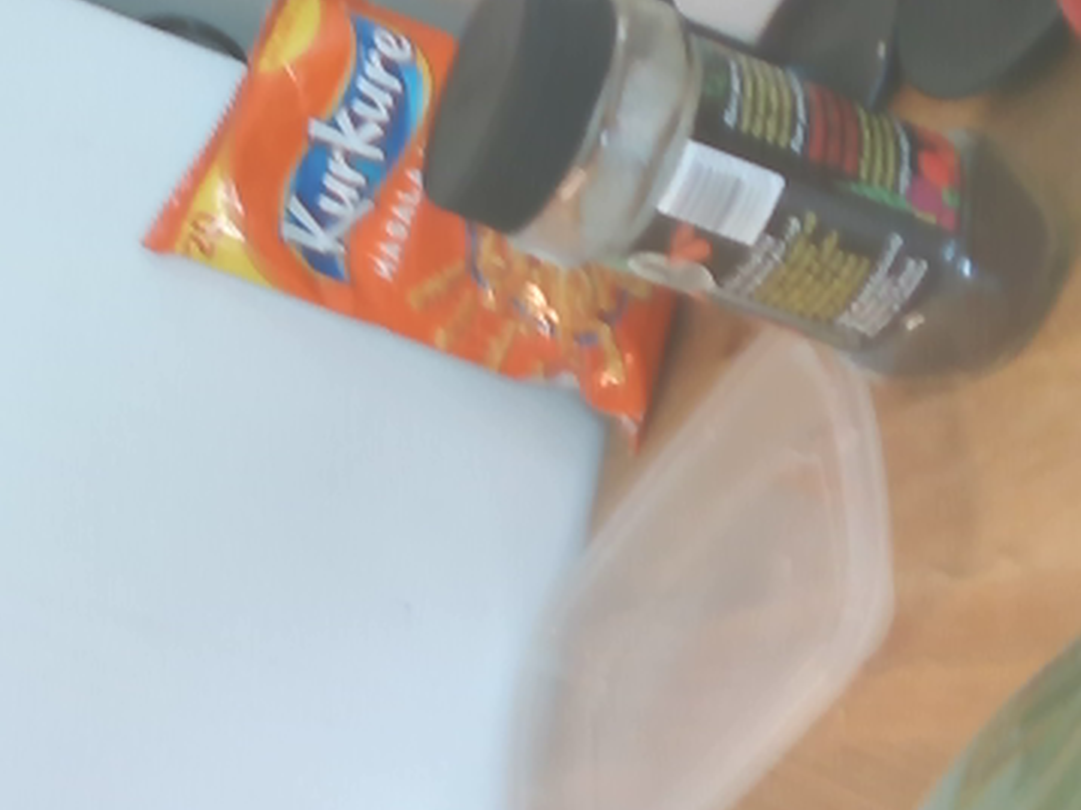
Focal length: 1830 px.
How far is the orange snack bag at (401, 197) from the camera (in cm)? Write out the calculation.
Real size ≈ 17.9 cm
Edge pixels: (234, 106), (663, 340)
Size in pixels = √((663 - 234)² + (340 - 106)²) = 489 px
Distance = focal length · real size / size in pixels = 1830 · 17.9 / 489 = 67.0 cm
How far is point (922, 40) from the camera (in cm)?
53.5
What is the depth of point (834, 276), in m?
0.439
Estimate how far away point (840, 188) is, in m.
0.428
